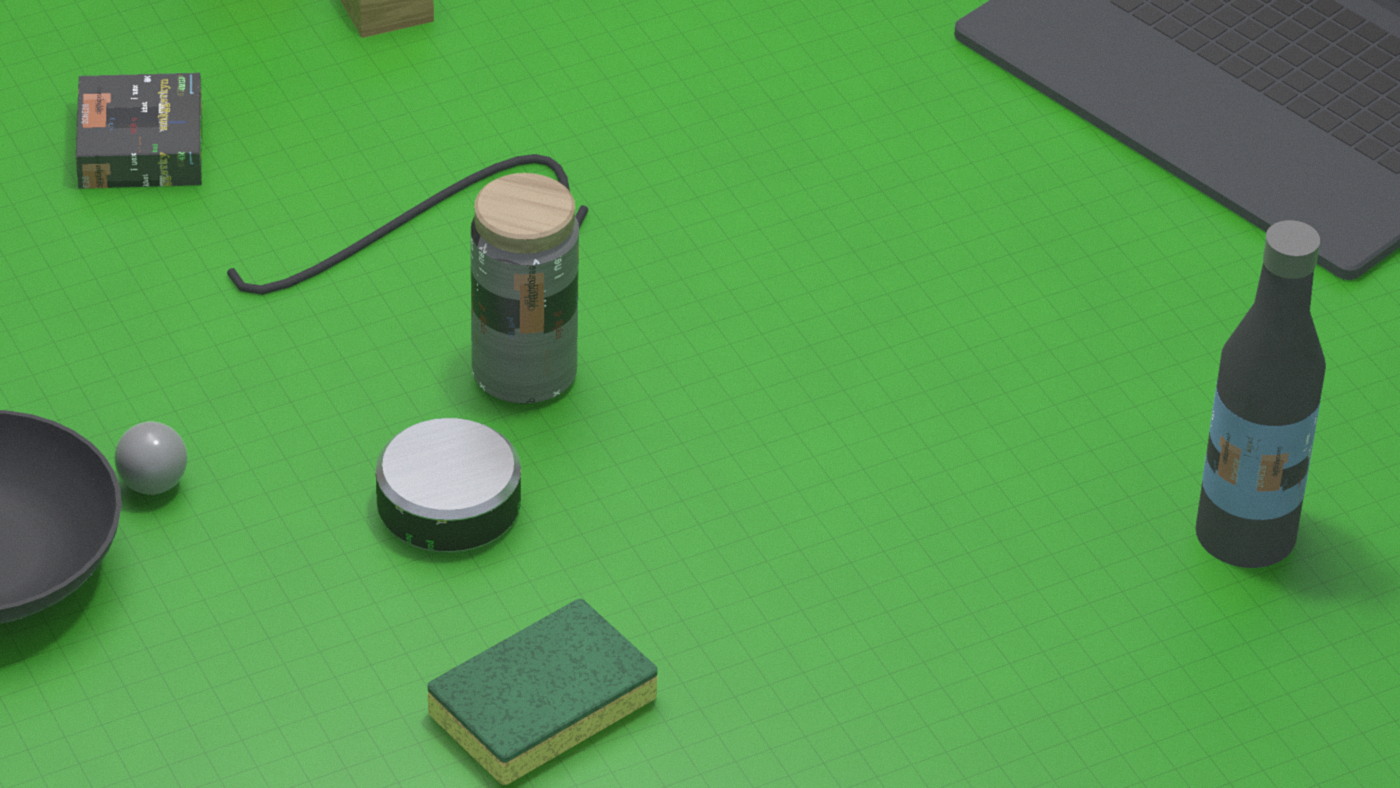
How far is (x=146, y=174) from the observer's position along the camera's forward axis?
9.205 feet

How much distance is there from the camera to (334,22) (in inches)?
115.81

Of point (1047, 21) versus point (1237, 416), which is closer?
point (1237, 416)

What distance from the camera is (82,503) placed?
2580mm

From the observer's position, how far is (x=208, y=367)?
269.2 cm

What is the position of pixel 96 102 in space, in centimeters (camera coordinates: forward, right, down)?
(283.0, -38.7, -18.7)

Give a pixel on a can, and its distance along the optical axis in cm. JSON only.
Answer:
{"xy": [448, 485], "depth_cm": 257.4}

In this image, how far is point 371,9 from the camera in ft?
9.571

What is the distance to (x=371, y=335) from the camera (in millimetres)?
2718

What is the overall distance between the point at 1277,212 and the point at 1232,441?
0.317 meters

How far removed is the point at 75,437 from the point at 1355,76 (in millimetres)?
893

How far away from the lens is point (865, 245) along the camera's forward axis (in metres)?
2.793

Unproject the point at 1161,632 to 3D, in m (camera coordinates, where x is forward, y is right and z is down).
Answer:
(2.552, 0.267, 0.138)

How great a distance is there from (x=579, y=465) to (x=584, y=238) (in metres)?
0.206

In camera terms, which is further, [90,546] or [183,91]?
[183,91]

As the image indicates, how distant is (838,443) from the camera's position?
8.726 ft

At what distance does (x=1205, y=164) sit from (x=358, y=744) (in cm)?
72.3

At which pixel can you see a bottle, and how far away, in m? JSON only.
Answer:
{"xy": [1265, 411], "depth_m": 2.507}
